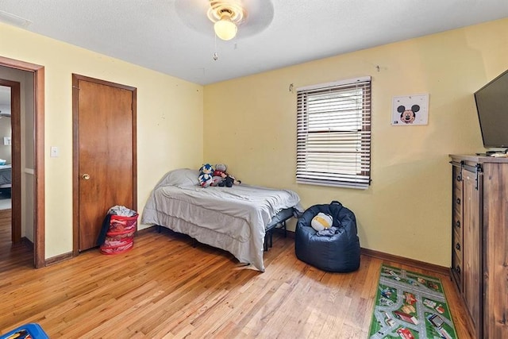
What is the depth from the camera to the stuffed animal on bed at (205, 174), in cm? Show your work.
Edge pixels: (207, 163), (204, 187)
Actual size across the line of sight ≈ 36.4 cm
Size in the image = √((207 − 204)² + (187 − 163)²) = 24 px
Focal length ≈ 240 px
Depth = focal length × actual size / size in the image = 240 × 36.4 / 24 = 364.0 cm
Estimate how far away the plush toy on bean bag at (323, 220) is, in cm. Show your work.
Edge pixels: (310, 222), (332, 222)
Actual size across the line of sight ≈ 25.3 cm
Size in the image = 332 − 310 = 22 px
Depth = focal length × actual size / size in the image = 240 × 25.3 / 22 = 276.0 cm
